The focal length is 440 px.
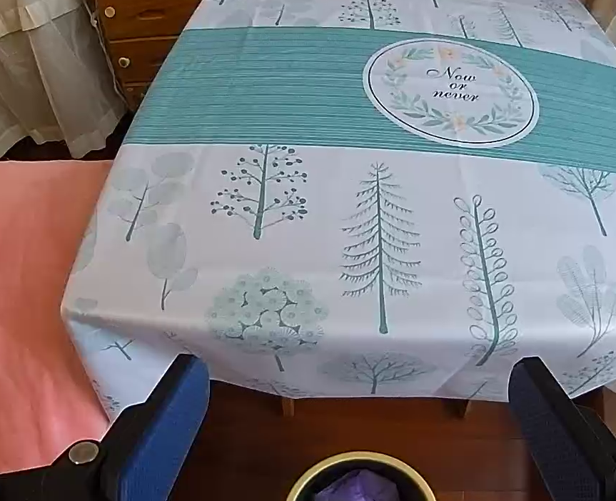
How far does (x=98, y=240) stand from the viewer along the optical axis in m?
0.368

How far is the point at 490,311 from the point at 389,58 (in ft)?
1.106

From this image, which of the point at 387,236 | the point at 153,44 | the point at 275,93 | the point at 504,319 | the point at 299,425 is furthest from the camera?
the point at 153,44

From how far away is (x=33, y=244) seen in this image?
0.524 meters

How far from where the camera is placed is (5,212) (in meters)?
0.560

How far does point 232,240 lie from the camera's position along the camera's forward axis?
361mm

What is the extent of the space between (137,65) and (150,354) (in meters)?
1.047

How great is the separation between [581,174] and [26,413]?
0.677 metres

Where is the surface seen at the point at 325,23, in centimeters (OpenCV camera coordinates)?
(1.8, -31.1, 54.3)

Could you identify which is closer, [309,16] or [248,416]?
[309,16]

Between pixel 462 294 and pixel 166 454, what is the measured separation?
0.279m

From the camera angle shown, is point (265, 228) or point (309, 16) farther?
point (309, 16)

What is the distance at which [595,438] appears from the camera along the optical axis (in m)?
0.070

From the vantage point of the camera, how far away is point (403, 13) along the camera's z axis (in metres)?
0.555

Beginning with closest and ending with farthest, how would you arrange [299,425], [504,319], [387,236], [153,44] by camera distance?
[504,319]
[387,236]
[299,425]
[153,44]

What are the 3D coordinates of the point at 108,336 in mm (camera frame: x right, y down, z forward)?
(-178, 75, 355)

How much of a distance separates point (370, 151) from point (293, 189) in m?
0.085

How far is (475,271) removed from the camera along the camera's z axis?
33.3 centimetres

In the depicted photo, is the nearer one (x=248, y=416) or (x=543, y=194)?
(x=543, y=194)

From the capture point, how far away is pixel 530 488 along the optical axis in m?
0.795

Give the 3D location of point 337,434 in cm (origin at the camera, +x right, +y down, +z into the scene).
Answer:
(5.8, 40.8, 90.8)

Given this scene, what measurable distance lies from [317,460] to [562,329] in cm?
72.7

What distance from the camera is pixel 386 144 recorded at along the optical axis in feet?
1.350
